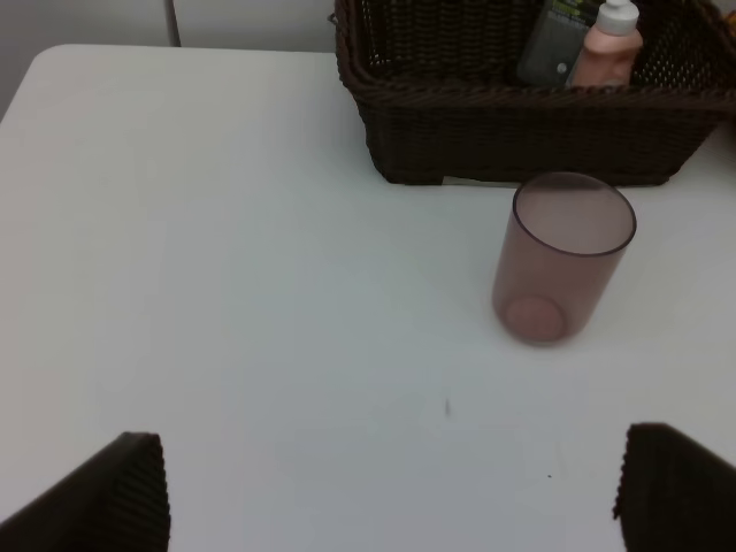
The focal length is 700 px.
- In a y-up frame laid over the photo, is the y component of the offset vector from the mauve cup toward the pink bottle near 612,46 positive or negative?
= positive
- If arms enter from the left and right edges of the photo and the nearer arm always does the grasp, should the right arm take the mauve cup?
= yes
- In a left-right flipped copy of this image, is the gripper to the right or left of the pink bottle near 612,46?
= right
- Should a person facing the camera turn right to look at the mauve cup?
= no
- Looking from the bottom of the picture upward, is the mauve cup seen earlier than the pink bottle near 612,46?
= yes
